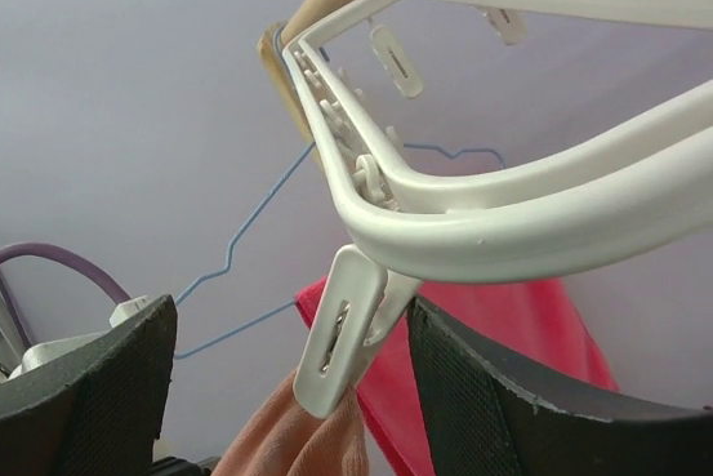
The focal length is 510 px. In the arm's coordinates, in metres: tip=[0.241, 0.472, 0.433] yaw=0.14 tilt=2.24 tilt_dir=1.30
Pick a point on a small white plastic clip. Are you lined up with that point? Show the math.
Small white plastic clip: pixel (339, 332)
Going straight down, the gripper lands at: (318, 357)
Offset right in the image: about 0.009 m
Offset up in the image: about -0.004 m
Image right, in the arm's axes = (cos(yaw), sin(yaw)) = (cos(0.14), sin(0.14)) = (0.990, 0.140)
Image up, in the arm's axes = (-sin(yaw), cos(yaw)) = (-0.140, 0.990)
Move = offset right * image right + offset up * image up = 0.009 * (0.990, 0.140) + (-0.004) * (-0.140, 0.990) = (0.009, -0.003) m
Goal = tip + move = (0.241, 0.472) + (0.009, -0.003) = (0.250, 0.469) m
Length of the move = sqrt(0.009^2 + (-0.003)^2) = 0.009 m
Lined up (within 0.02 m)? 0.009 < 0.02, so yes
